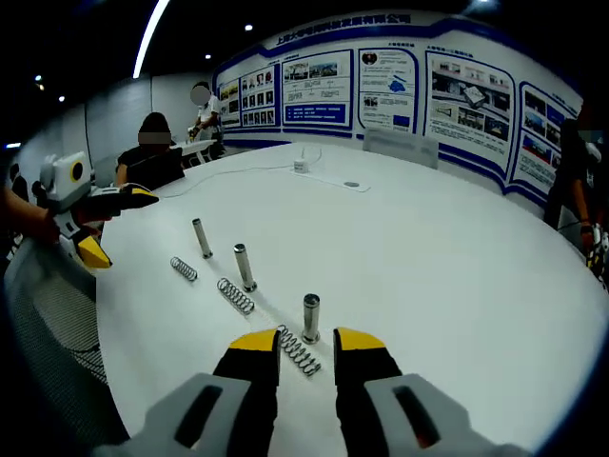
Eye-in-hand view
(1) Measure how much further back the spot at (206, 183) is relative to the spot at (169, 260). [cm]
Solution: 29.4
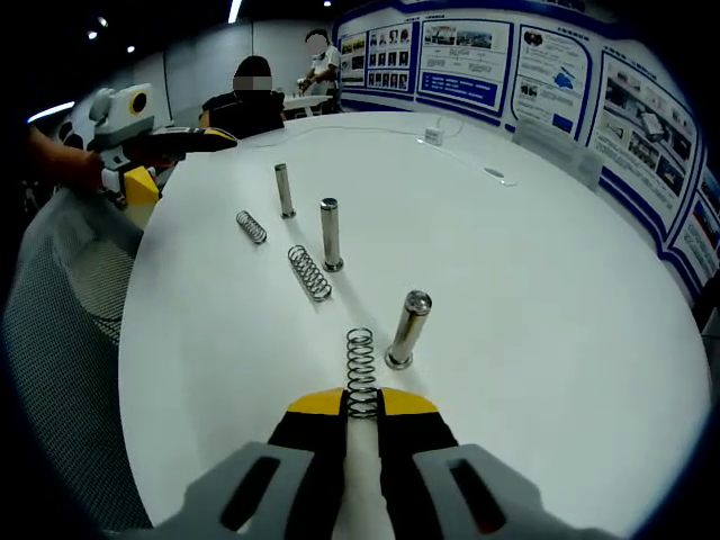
(2) Measure how much further back the spot at (554, 264) is relative to the spot at (420, 358). [cm]
Solution: 6.7
